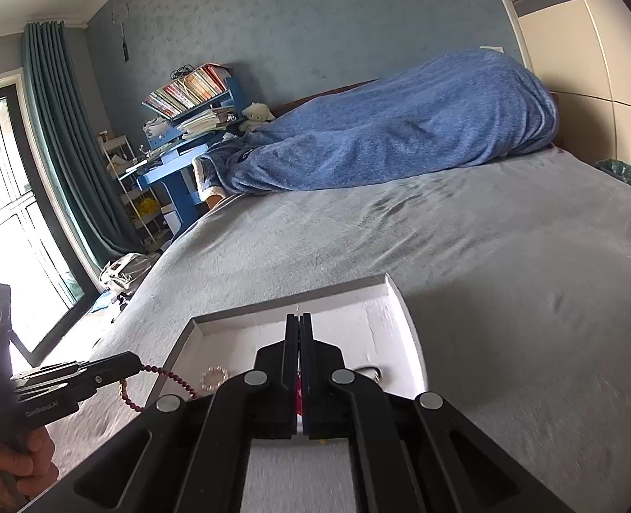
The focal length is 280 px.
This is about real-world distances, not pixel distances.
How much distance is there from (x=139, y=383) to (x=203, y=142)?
1.328 metres

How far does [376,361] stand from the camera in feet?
0.888

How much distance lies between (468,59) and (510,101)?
33.7 cm

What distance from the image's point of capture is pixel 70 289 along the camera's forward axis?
148.1cm

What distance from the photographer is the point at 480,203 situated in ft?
1.653

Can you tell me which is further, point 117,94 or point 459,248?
point 117,94

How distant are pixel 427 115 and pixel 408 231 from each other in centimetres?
58.0

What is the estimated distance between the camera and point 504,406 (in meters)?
0.174

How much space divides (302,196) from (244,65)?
4.053 ft

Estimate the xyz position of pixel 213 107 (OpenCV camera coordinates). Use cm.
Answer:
(-61.9, -93.3, 146.3)

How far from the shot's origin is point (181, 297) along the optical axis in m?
0.521

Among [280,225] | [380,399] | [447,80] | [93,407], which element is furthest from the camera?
[447,80]

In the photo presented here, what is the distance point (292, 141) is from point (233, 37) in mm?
1138

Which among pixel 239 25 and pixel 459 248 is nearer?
pixel 459 248

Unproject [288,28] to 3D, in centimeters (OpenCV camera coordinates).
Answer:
(-13.4, -140.7, 127.7)

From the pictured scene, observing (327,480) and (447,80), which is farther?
(447,80)

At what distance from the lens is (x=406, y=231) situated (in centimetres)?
49.6

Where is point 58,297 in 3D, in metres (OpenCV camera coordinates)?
(-1.888, 0.307, 1.378)

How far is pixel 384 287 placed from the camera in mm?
344

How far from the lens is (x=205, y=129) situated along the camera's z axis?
116.8 cm

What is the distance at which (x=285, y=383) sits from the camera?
0.080 m

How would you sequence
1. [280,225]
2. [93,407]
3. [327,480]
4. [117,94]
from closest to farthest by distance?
[327,480] → [93,407] → [280,225] → [117,94]

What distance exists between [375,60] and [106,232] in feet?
7.019
